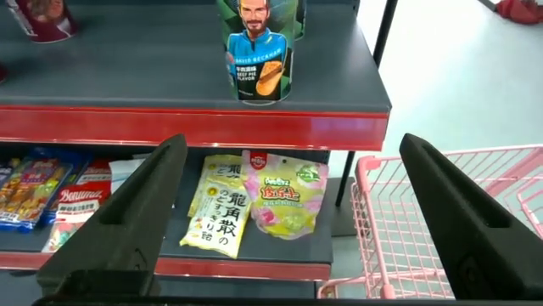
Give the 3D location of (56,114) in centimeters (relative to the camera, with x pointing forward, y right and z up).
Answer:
(29.7, -22.7, 4.3)

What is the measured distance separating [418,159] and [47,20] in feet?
1.58

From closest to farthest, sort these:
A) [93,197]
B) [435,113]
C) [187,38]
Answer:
[187,38] < [93,197] < [435,113]

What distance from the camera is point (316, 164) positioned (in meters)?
0.52

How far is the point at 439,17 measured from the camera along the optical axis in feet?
8.35

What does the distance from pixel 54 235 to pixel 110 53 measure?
491mm

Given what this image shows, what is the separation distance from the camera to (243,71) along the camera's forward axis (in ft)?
0.85

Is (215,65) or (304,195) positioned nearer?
(215,65)

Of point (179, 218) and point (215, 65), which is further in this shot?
point (179, 218)

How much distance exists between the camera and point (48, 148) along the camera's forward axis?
768mm

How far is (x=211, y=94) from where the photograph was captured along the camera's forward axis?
29.5 cm

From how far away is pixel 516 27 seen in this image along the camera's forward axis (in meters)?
2.43

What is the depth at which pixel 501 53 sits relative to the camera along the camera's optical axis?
2201mm

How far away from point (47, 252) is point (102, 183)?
0.586 ft

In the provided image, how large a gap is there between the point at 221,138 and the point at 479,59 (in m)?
2.62

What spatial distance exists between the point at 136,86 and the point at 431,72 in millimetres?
2280

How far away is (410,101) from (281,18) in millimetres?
1909

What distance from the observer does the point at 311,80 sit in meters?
0.31

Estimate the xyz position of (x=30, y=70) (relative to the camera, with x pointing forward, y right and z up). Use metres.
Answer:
(0.337, -0.289, 0.102)

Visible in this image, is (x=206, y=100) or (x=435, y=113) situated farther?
(x=435, y=113)

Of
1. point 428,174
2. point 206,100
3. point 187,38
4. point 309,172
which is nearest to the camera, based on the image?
point 428,174

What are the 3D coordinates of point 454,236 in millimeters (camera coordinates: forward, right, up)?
(90, 60, -27)

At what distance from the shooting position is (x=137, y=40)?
0.40 m
